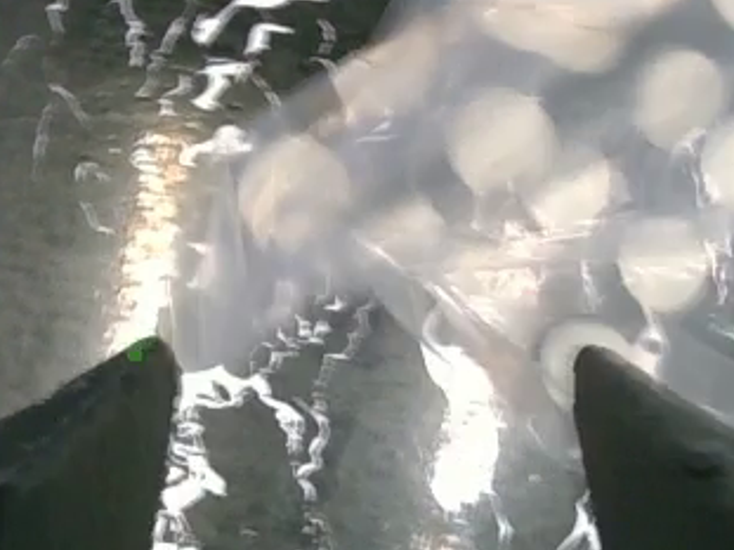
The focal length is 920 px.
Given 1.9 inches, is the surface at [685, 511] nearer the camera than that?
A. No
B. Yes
A
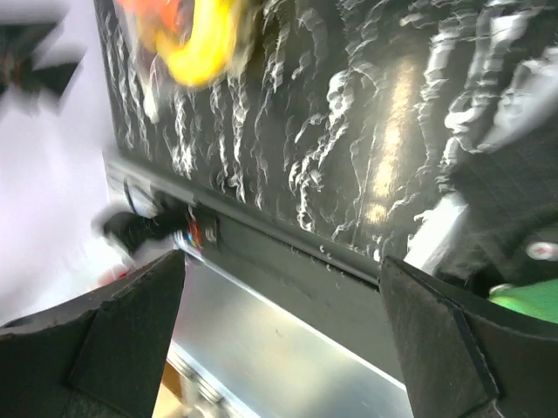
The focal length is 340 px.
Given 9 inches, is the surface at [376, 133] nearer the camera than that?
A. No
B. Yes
A
